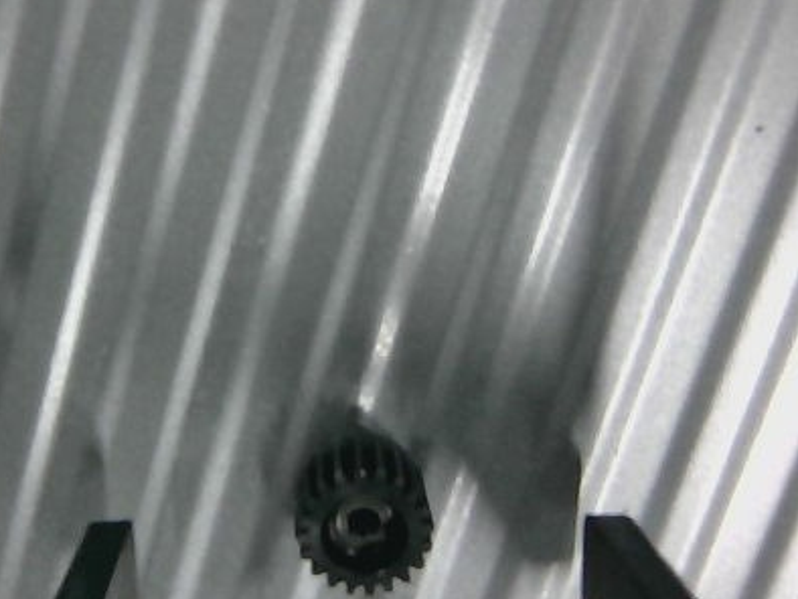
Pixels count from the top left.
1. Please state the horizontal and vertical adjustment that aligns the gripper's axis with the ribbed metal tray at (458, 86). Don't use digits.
fifteen millimetres right, seventy-nine millimetres up
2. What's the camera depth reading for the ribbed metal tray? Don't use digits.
one hundred forty-four millimetres
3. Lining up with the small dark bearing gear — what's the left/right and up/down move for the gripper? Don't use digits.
one millimetre right, eleven millimetres up
